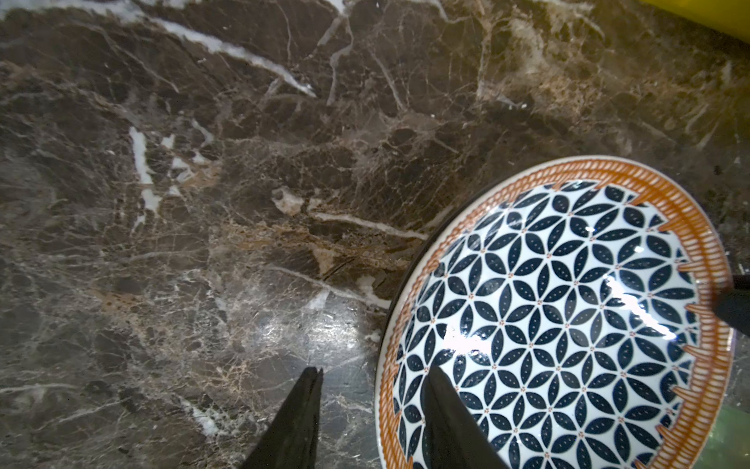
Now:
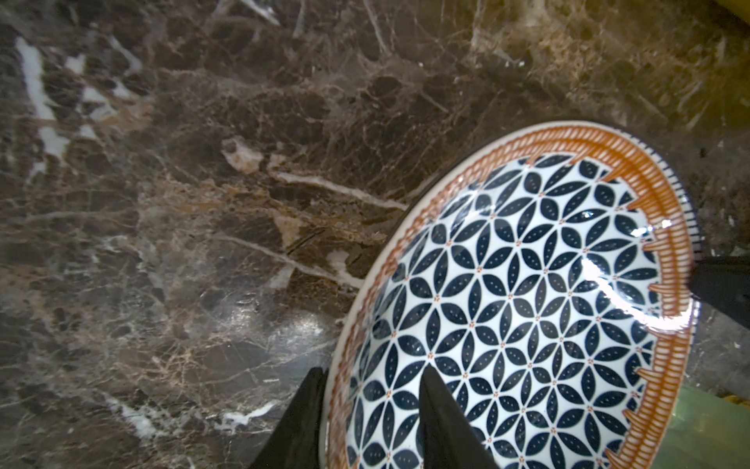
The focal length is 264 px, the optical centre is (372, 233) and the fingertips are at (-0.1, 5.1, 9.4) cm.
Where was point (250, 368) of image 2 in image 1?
[294, 378]
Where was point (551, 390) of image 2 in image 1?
[580, 395]
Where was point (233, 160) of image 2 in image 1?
[280, 205]
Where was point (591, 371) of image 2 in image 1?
[623, 384]
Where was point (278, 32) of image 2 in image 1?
[315, 102]
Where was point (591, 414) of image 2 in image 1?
[622, 425]
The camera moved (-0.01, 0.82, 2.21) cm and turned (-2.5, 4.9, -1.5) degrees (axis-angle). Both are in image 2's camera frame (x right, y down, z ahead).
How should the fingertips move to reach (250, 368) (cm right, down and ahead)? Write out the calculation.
Same point in image 1: (294, 378)
Lens distortion: small
Without the rotation = (294, 378) rotated by (2.5, -4.9, 1.5) degrees = (267, 365)
Disparity in x = 267 − 250 = 17 px
Pixels from centre = 267 − 372 = -105 px
Depth = (focal length × move right − pixels from centre × move ahead) ÷ disparity = (264 × (-0.01) − (-105) × 2.21) ÷ 17 = (-2.64 − (-232.05)) ÷ 17 = 229.41 ÷ 17 = 13.5 cm
Right of the camera ≈ -6.2 cm
Down from the camera ≈ 6.4 cm
From the fingertips = (right, down, depth) − fingertips = (-6.2, 6.4, 13.5) − (-0.1, 5.1, 9.4) = (-6.1, 1.3, 4.1) cm
Would closing now pinch that exact spot? no
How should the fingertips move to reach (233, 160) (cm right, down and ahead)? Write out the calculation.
Same point in image 1: (280, 205)
Lens distortion: small, but non-square pixels can throw off triangulation
Depth by eye ≈ 11.8 cm
Right of the camera ≈ -6.2 cm
Down from the camera ≈ -3.1 cm
From the fingertips = (right, down, depth) − fingertips = (-6.2, -3.1, 11.8) − (-0.1, 5.1, 9.4) = (-6.1, -8.2, 2.4) cm
Would closing now pinch that exact spot? no
